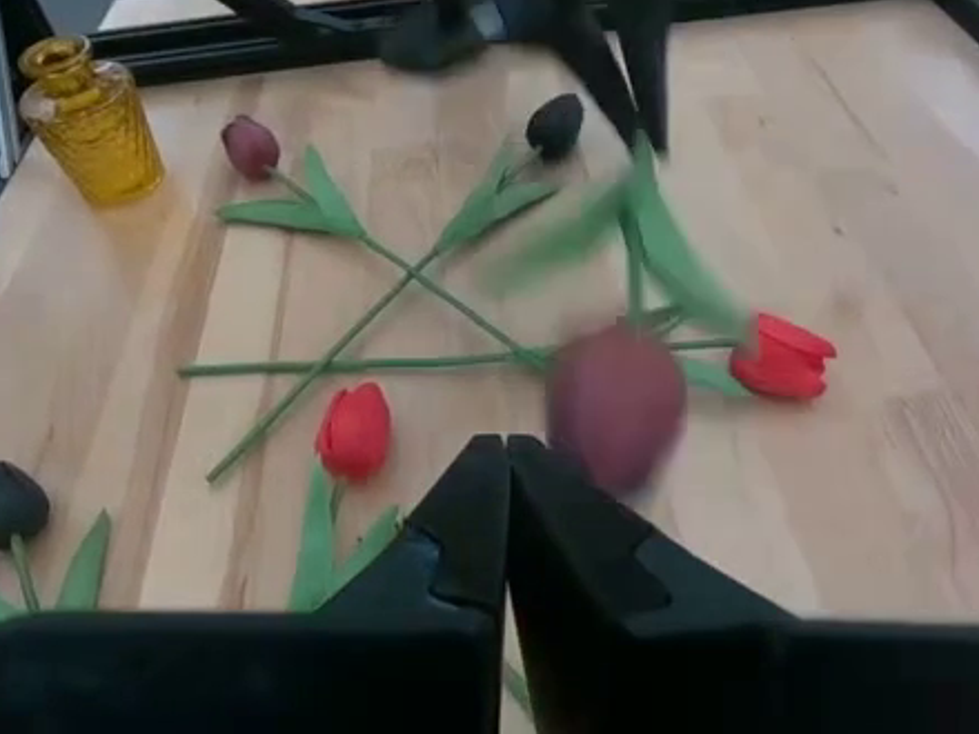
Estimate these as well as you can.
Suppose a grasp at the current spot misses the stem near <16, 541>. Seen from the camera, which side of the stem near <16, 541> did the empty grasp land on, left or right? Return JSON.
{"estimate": "right"}
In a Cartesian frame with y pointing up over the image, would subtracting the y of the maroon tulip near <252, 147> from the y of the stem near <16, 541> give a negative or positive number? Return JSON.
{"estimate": "negative"}
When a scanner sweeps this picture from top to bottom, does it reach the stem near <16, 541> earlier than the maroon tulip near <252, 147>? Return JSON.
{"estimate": "no"}
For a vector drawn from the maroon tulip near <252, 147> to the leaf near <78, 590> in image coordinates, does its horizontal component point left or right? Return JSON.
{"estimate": "left"}
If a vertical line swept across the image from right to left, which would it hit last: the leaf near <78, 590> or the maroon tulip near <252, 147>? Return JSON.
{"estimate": "the leaf"}
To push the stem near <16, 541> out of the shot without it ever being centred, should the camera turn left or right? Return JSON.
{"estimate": "right"}
